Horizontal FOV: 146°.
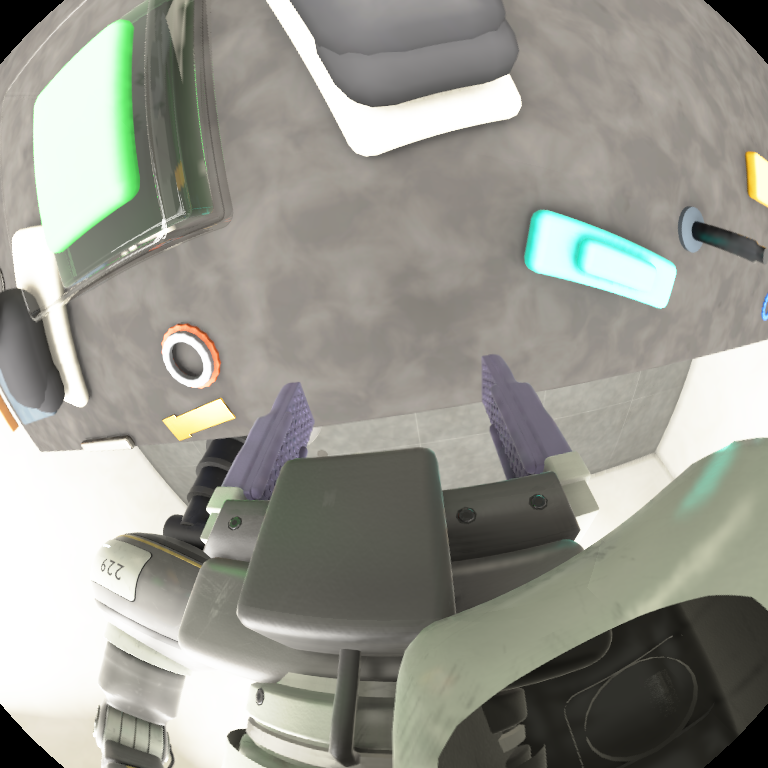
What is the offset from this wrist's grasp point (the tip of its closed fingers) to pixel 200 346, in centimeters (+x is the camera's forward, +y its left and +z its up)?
(8.6, 17.6, 3.9)

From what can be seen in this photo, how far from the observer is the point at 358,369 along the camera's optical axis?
0.896ft

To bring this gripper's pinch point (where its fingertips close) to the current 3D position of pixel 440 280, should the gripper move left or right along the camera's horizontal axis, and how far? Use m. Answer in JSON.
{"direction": "right", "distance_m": 0.041}

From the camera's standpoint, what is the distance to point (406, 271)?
0.224 meters

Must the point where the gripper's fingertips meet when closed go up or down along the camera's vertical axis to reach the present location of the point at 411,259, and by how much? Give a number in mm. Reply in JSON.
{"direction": "up", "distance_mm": 100}

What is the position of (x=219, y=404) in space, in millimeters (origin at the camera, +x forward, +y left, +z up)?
(293, 178, -22)

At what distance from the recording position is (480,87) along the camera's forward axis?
120 millimetres

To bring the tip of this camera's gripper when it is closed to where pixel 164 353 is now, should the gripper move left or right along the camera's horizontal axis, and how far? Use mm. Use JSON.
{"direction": "left", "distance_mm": 226}

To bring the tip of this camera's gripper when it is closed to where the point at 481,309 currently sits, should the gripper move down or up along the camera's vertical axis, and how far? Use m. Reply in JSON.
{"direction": "up", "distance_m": 0.067}

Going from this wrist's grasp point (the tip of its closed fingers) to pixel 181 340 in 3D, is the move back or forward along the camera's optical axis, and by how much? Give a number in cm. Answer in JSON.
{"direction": "forward", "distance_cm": 8.1}

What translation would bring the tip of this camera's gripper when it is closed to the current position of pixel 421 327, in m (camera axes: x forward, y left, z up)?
(0.092, -0.027, 0.051)

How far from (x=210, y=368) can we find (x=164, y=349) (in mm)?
57

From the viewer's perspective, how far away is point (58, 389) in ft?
0.744

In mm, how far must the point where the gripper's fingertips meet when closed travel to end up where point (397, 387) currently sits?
126

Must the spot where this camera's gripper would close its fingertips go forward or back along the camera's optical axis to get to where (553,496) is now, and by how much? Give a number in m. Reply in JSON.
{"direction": "back", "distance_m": 0.097}

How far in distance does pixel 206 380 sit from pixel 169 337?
58 mm

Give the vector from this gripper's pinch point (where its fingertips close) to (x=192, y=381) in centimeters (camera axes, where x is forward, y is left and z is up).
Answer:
(10.7, 20.0, 0.6)

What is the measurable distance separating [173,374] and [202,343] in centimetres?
5.8

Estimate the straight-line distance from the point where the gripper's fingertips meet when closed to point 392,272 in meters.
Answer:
0.113

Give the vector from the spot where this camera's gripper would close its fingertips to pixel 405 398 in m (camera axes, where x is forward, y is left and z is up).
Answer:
(0.133, -0.016, -0.010)
